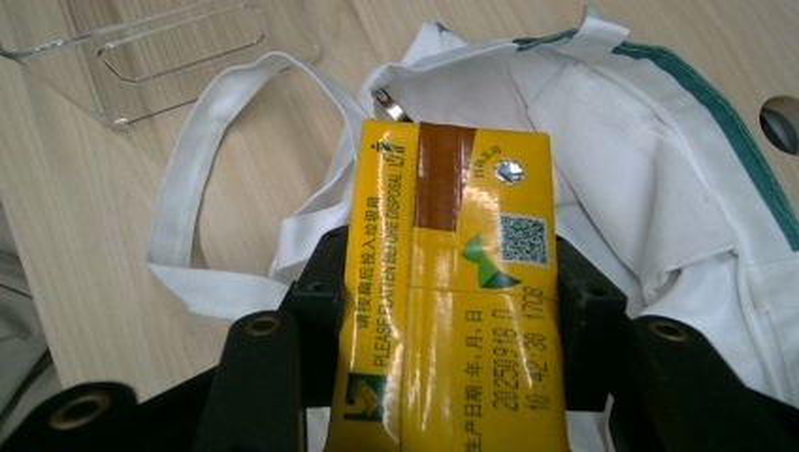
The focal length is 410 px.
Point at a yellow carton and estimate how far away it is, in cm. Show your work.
Location: (451, 379)
Opposite edges: (346, 285), (555, 288)
Size in pixels = √((555 − 346)² + (288 − 285)²) = 209 px
True size ≈ 3.9 cm
Depth = focal length × true size ÷ size in pixels = 410 × 3.9 ÷ 209 = 7.7 cm
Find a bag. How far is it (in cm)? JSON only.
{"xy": [675, 213], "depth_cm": 22.0}
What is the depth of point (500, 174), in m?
0.084
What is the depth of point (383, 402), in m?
0.070
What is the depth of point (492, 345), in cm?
7.3
